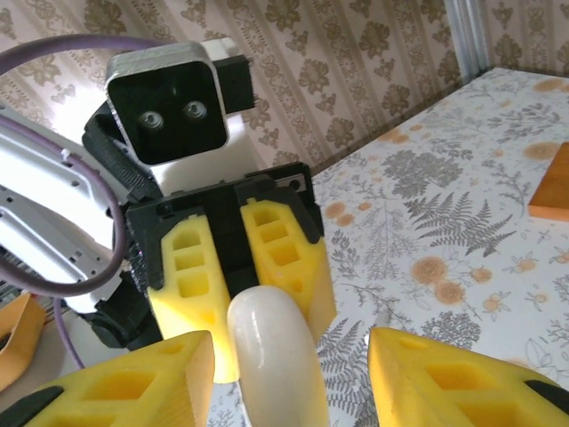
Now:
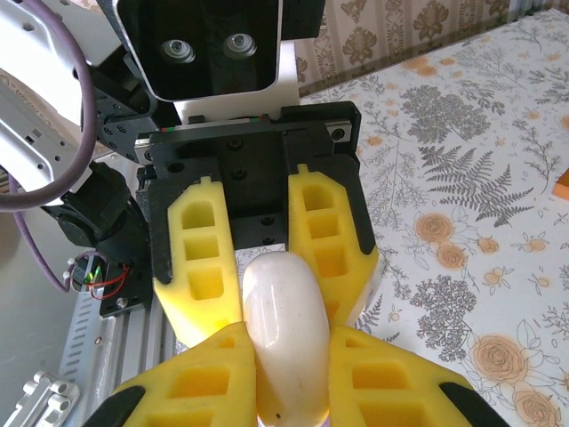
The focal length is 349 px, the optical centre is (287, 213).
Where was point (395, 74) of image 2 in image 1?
[374, 147]
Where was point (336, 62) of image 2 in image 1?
[323, 150]
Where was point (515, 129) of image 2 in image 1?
[485, 168]
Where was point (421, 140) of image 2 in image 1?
[405, 196]
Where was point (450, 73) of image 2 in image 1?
[420, 136]
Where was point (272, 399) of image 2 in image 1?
moved
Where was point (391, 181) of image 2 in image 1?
[384, 237]
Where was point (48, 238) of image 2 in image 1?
[89, 352]
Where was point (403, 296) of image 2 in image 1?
hidden
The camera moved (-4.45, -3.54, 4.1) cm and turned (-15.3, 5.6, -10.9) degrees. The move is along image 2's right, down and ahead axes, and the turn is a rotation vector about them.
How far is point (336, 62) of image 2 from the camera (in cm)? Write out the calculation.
In image 1: (323, 150)
Lens distortion: small
Corrected for the turn = (323, 150) rotated by (15.3, -5.6, 10.9) degrees = (312, 53)
Disparity in x = 312 - 336 = -24 px
Pixels from centre = 312 - 287 = 25 px
Depth = (focal length * move right - pixels from centre * move ahead) / disparity = (349 * (-4.45) - 25 * 4.1) / (-24) = (-1553.05 - 102.5) / (-24) = -1655.55 / (-24) = 69.0 cm
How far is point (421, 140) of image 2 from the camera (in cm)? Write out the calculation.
In image 1: (405, 196)
Lens distortion: small
Corrected for the turn = (405, 196) rotated by (15.3, -5.6, 10.9) degrees = (382, 122)
Disparity in x = 382 - 421 = -39 px
Pixels from centre = 382 - 287 = 95 px
Depth = (focal length * move right - pixels from centre * move ahead) / disparity = (349 * (-4.45) - 95 * 4.1) / (-39) = (-1553.05 - 389.5) / (-39) = -1942.55 / (-39) = 49.8 cm
